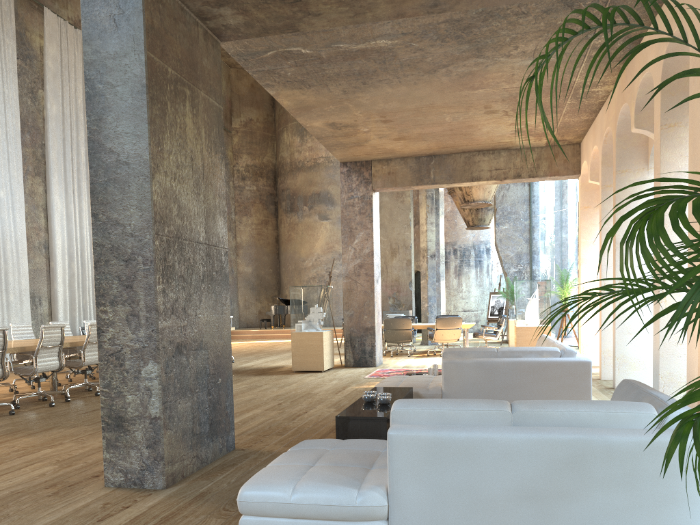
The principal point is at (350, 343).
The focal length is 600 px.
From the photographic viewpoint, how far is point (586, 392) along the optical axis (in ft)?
18.0

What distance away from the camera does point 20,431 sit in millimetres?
5951

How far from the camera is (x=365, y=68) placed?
6822 millimetres

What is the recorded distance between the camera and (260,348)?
1745 centimetres

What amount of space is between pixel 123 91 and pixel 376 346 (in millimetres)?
8023

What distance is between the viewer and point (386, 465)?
2.94 m

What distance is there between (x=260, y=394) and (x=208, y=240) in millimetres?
3845

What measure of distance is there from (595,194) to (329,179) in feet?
52.7

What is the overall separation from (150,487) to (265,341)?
1772cm

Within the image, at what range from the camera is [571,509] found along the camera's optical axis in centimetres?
240

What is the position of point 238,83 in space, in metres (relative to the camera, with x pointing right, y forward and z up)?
(-4.80, 25.99, 11.25)

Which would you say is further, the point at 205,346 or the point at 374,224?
the point at 374,224

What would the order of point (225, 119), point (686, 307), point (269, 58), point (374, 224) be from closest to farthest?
point (686, 307) < point (269, 58) < point (374, 224) < point (225, 119)

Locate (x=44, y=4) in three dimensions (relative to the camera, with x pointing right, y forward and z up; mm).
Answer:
(-7592, 14943, 8440)

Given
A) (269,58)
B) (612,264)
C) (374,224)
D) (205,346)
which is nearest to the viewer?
(205,346)

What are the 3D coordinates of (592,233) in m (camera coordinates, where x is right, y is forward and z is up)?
(4.20, 10.41, 1.91)

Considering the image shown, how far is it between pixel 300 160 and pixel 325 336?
1655 centimetres

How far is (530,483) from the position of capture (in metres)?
2.43

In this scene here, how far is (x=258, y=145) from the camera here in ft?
87.0

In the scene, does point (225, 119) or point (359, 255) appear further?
point (225, 119)

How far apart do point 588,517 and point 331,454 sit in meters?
1.30

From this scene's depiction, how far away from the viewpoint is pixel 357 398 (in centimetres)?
755

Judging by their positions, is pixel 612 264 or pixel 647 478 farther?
pixel 612 264
